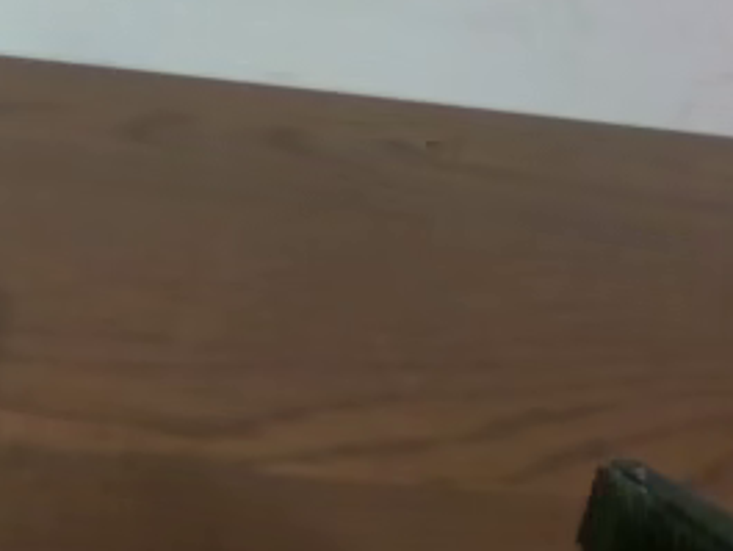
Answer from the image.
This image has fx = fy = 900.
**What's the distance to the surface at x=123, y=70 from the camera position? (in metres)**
approx. 0.578m

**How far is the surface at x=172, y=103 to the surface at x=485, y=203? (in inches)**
approx. 7.8in

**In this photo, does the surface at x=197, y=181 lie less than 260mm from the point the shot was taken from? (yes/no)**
no

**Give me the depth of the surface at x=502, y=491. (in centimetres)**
approx. 35.8cm

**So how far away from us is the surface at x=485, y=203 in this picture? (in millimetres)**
approx. 540mm

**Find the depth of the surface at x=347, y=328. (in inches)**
approx. 16.3in

